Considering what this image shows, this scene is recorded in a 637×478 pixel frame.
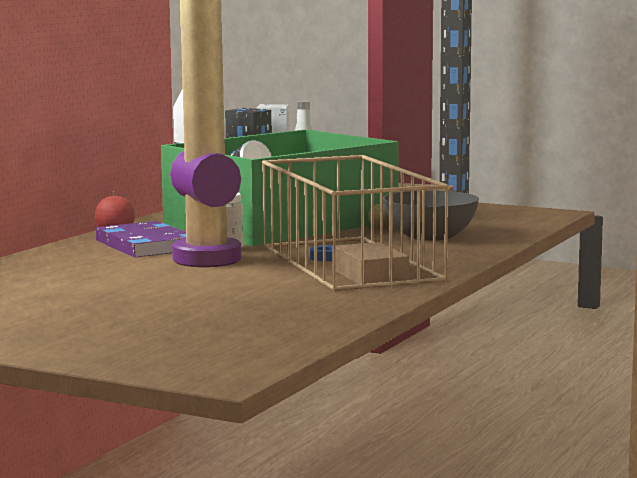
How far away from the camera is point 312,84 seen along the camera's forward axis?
6.185m

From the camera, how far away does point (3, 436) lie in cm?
318.8

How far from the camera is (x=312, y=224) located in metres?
2.942

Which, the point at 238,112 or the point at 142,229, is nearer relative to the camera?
the point at 142,229

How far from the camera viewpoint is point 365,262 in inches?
98.43

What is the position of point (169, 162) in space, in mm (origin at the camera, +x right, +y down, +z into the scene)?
(-310, -158, 3019)

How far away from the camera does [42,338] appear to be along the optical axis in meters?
2.175

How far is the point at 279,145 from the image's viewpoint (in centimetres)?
323.6

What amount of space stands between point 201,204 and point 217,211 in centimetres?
3.3

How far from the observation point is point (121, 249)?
2798mm

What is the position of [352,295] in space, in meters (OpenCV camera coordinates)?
(0.058, 0.094, 2.436)

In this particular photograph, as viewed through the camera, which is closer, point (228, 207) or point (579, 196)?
point (228, 207)

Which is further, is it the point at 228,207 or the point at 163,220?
the point at 163,220

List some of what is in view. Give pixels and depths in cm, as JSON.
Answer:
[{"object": "book", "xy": [140, 238], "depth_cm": 279.2}]

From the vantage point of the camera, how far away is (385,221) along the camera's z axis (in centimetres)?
299.0

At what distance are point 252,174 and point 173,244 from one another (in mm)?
229

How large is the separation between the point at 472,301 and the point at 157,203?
1728mm

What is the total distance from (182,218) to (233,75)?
11.332 feet
